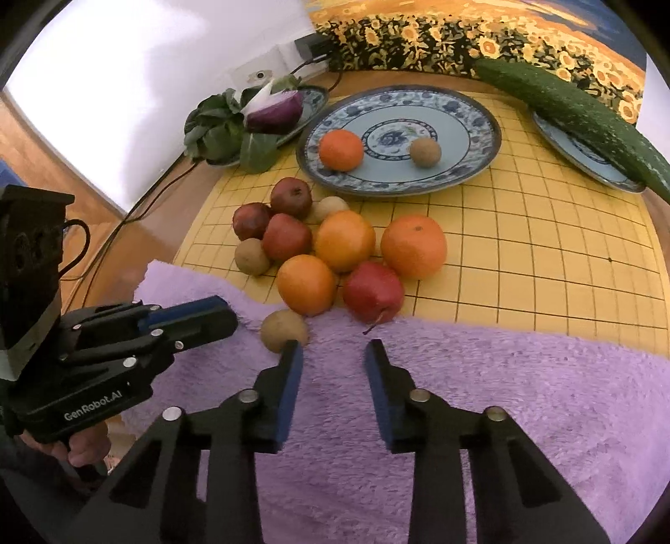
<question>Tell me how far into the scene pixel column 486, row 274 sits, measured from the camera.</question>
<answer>around 130 mm</answer>
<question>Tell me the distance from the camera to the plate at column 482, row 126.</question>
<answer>around 165 mm</answer>
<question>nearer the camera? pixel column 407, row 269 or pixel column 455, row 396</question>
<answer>pixel column 455, row 396</answer>
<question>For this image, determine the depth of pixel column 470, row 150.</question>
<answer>around 162 mm</answer>
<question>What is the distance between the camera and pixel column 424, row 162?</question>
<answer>around 162 mm</answer>
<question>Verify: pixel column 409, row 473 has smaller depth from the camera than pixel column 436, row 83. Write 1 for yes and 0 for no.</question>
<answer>1</answer>
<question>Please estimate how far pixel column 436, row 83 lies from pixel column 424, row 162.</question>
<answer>around 208 mm</answer>
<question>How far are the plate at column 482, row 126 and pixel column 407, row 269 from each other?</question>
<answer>around 160 mm</answer>
